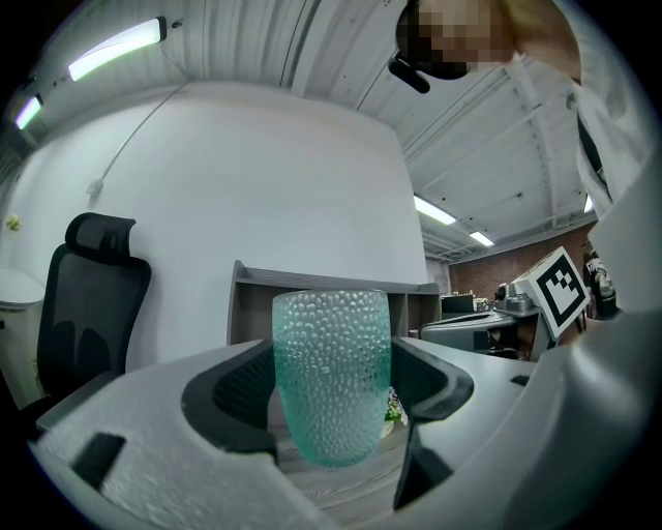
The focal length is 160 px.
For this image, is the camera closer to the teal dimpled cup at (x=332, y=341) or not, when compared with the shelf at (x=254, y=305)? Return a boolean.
True
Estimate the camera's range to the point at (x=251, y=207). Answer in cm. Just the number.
57.7
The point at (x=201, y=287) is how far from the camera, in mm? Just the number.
451
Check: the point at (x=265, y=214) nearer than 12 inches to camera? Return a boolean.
False
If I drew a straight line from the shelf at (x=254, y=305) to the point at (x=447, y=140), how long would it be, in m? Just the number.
2.344
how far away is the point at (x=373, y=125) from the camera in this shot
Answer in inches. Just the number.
43.2
